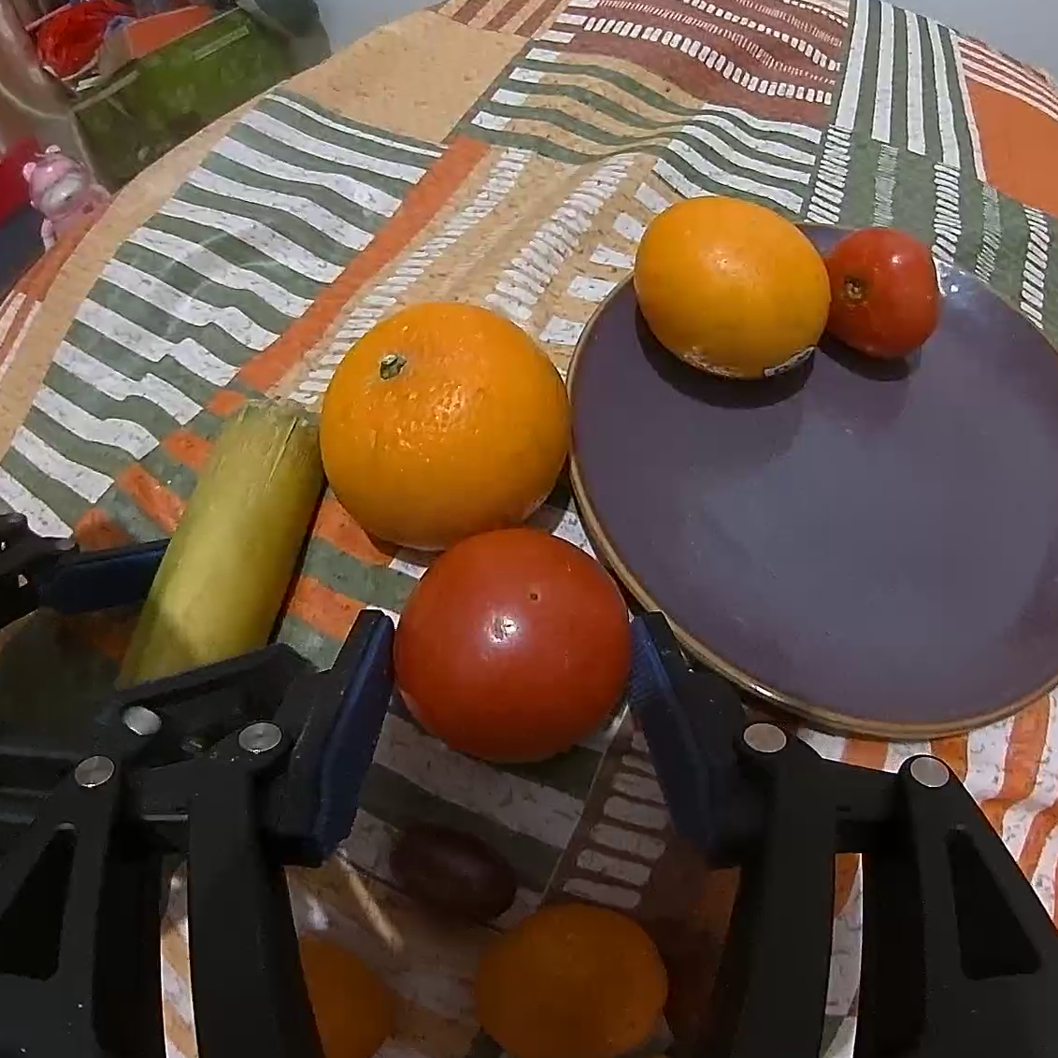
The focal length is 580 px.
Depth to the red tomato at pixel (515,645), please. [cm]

~10.0 centimeters

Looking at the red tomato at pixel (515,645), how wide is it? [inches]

~1.8 inches

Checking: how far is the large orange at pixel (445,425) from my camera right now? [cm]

~12.6 centimeters

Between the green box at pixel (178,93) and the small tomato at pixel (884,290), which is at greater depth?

The green box

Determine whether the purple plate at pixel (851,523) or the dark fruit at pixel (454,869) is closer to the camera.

The dark fruit

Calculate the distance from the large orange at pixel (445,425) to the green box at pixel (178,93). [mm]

~1368 millimeters

